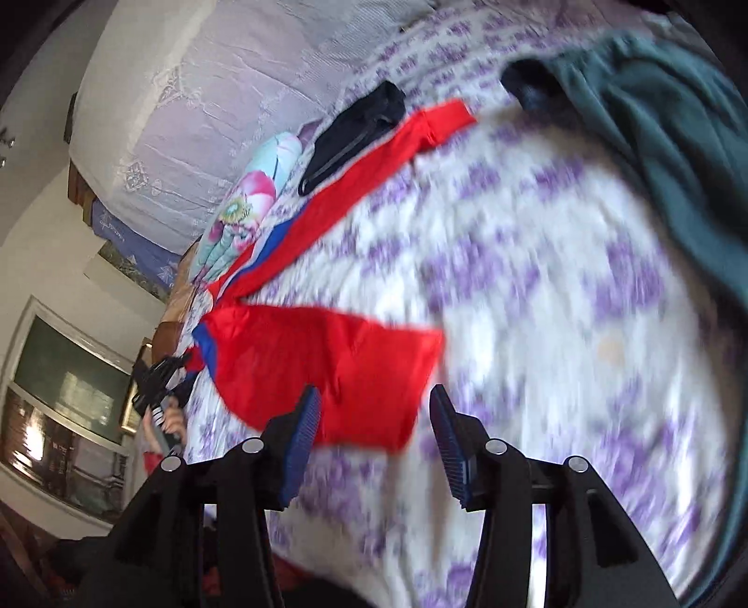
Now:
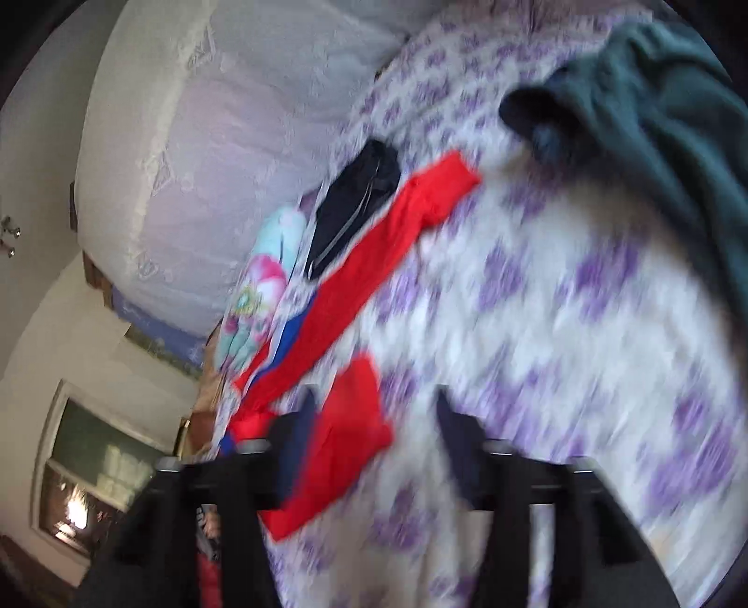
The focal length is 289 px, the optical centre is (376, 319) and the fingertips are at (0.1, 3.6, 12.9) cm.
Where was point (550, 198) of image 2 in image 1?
[528, 134]
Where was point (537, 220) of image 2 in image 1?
[516, 148]
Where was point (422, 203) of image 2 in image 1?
[424, 129]
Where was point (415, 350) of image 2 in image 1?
[403, 227]
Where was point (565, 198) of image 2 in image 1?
[539, 134]
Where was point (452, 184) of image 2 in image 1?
[452, 119]
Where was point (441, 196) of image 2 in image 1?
[441, 126]
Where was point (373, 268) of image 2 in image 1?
[370, 176]
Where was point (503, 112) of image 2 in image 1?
[503, 76]
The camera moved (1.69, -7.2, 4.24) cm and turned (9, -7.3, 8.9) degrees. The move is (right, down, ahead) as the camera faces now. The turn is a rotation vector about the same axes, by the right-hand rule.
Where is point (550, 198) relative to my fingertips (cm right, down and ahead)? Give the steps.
In image 1: (528, 134)
Lens distortion: too large to triangulate
Depth by eye: about 15.8 cm
Right of the camera: about 11.9 cm
Down from the camera: about -8.3 cm
From the fingertips = (right, down, depth) - fingertips = (11.9, -8.3, 15.8) - (0.1, 3.6, 12.9) = (11.8, -11.9, 2.9) cm
Between the fingers? no
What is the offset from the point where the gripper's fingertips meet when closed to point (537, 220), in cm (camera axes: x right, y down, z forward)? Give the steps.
In image 1: (516, 148)
Lens distortion: too large to triangulate
Depth by eye: about 16.3 cm
Right of the camera: about 10.8 cm
Down from the camera: about -6.6 cm
From the fingertips = (right, down, depth) - fingertips = (10.8, -6.6, 16.3) - (0.1, 3.6, 12.9) = (10.7, -10.2, 3.4) cm
Between the fingers? no
